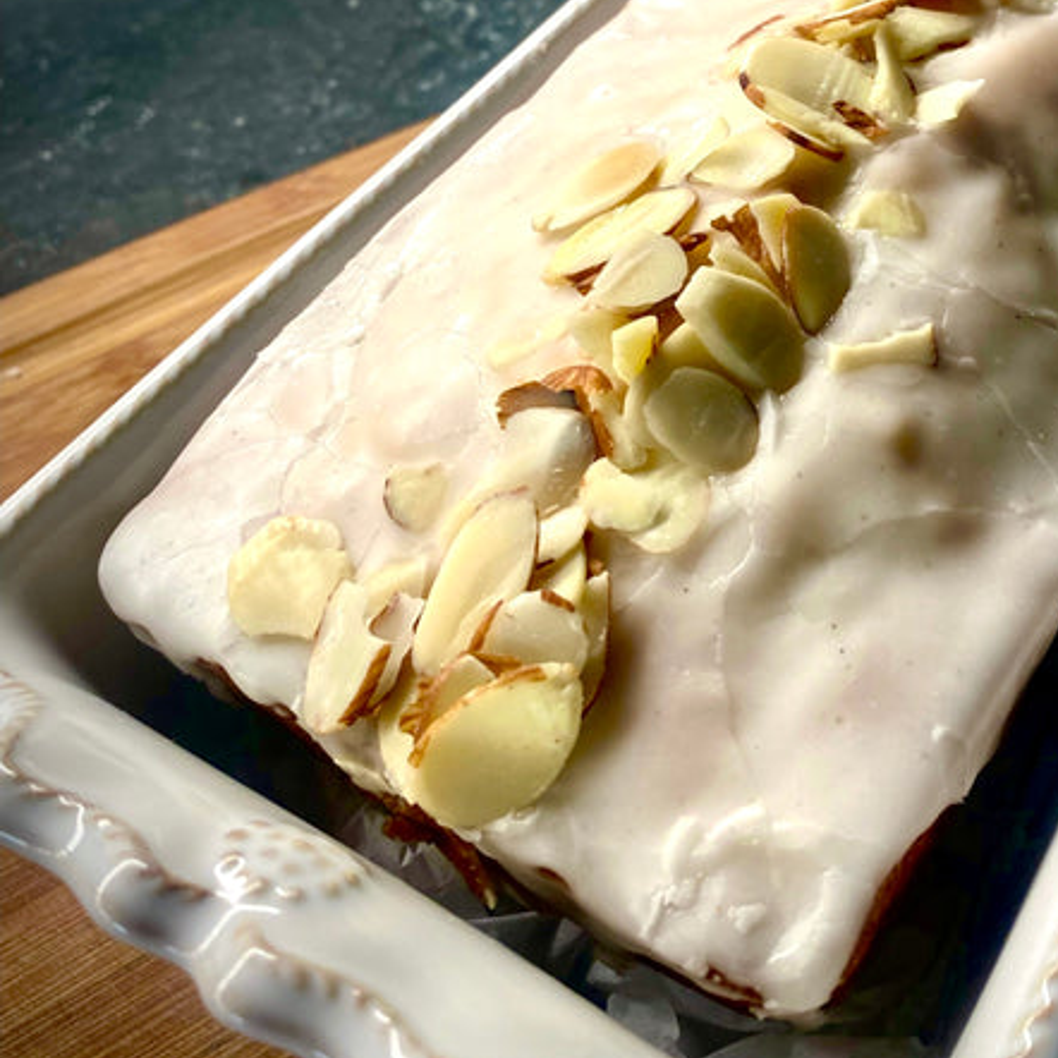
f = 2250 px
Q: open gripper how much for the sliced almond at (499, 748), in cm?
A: Close to 1.3 cm.
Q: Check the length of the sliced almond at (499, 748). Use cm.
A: My estimate is 2.1 cm.
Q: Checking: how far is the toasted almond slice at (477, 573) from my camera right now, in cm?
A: I'd estimate 24.2 cm.
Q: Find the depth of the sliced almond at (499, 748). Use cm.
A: About 23.0 cm.
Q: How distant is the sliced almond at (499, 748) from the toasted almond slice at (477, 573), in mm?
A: Approximately 21 mm.
